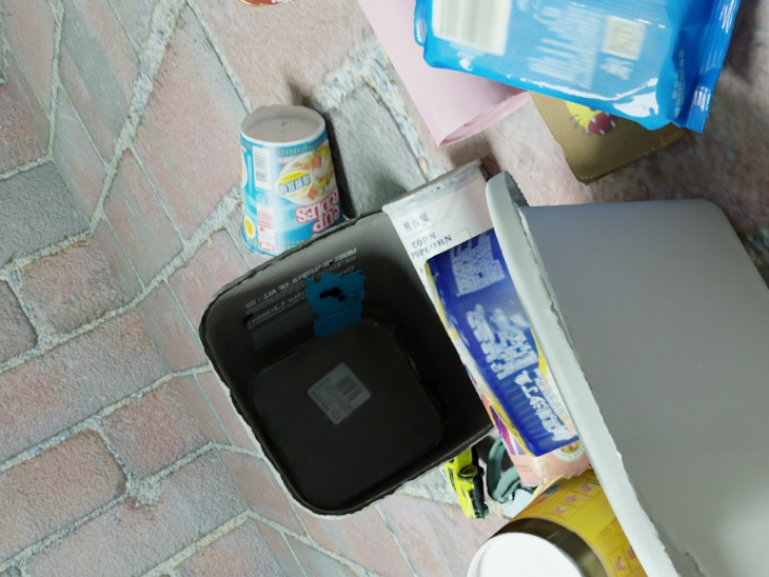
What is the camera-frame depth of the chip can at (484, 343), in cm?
65.3
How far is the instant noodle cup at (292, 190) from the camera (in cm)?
84.1
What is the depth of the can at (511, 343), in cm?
52.1
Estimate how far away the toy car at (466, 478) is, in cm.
86.0
